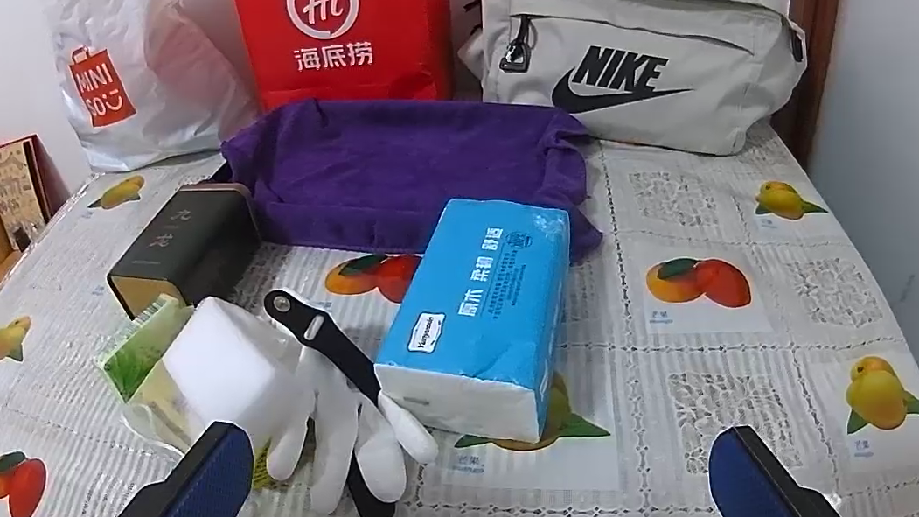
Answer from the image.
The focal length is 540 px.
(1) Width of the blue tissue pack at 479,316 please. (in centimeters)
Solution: 9.2 centimeters
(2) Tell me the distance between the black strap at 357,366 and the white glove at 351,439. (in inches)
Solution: 1.8 inches
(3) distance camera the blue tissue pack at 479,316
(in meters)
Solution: 0.296 meters
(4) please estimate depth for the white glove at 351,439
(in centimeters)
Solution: 28.5 centimeters
